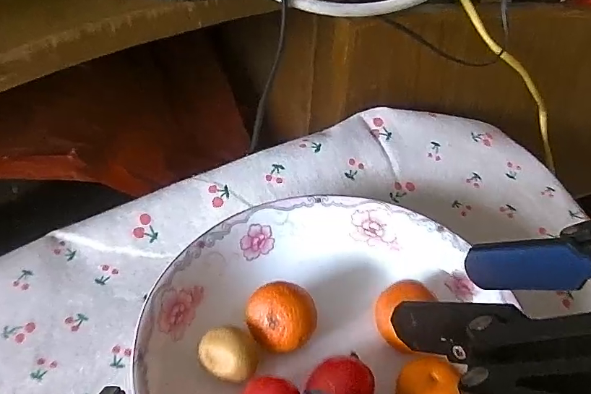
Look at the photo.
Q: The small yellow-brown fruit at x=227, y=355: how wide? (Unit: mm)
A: Roughly 28 mm.
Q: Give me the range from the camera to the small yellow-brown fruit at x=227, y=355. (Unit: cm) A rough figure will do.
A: Roughly 23 cm from the viewpoint.
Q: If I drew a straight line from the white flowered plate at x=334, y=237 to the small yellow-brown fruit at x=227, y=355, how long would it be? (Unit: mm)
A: The distance is about 93 mm.
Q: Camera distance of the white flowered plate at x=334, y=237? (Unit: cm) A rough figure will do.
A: It's about 28 cm away.
